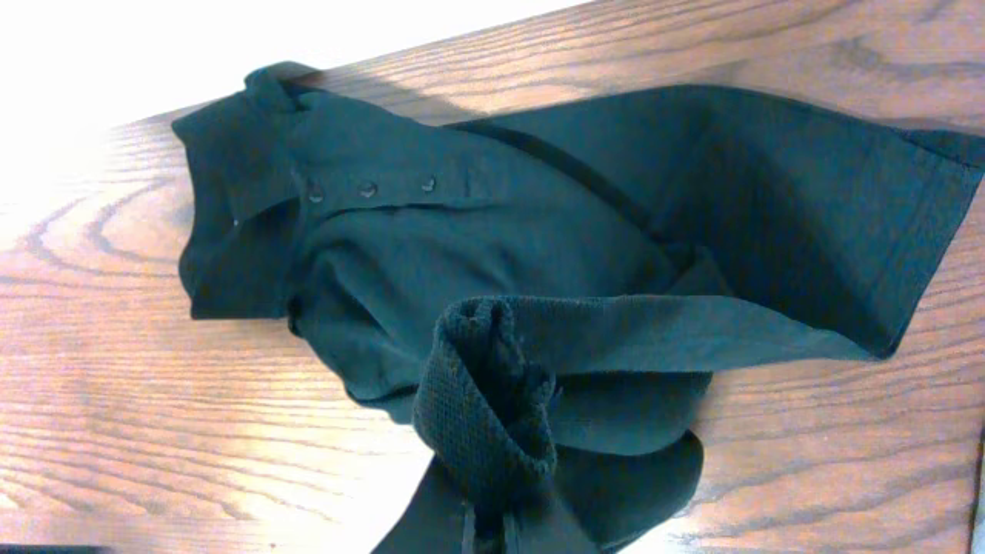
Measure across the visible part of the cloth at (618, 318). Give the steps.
Actual span ≈ 46.5 cm
Opposite edges: (193, 304), (903, 329)
Span in the image = √((903 - 193)² + (329 - 304)²) = 710 px
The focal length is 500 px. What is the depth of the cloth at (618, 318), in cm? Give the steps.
Depth = focal length · actual span / span in the image = 500 · 46.5 / 710 = 32.7 cm
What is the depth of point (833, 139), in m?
0.276
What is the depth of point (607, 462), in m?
0.284
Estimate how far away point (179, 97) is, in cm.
43.2
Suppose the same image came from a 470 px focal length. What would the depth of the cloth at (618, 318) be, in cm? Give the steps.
Depth = focal length · actual span / span in the image = 470 · 46.5 / 710 = 30.8 cm
